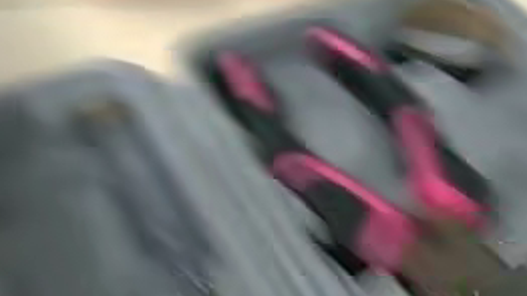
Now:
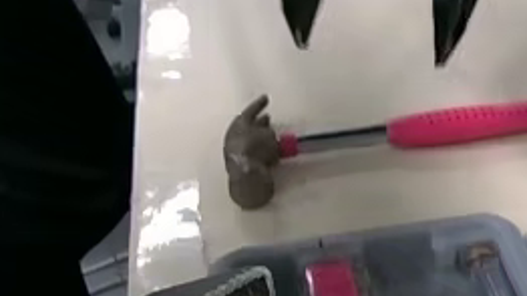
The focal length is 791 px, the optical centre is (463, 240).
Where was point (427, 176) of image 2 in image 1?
[42, 30]
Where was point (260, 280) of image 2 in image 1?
on the gripper
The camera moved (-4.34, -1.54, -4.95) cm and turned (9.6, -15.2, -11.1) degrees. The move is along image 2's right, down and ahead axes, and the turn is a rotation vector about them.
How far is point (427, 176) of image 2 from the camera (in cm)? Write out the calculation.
Same point in image 1: (42, 30)
Lens distortion: small
With the camera's turn undone = (42, 30) rotated by (-9.6, 15.2, 11.1) degrees = (320, 131)
Shift in x = 320 - 427 = -107 px
Pixels from centre = 320 - 463 = -143 px
Depth = (focal length × move right - pixels from centre × move ahead) / shift = (791 × (-4.34) - (-143) × (-4.95)) / (-107) = (-3432.94 - 707.85) / (-107) = -4140.79 / (-107) = 38.7 cm
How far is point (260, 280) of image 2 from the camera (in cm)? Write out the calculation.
Same point in image 1: it moves with the camera, so can't triangulate
Depth by eye ≈ 10.0 cm
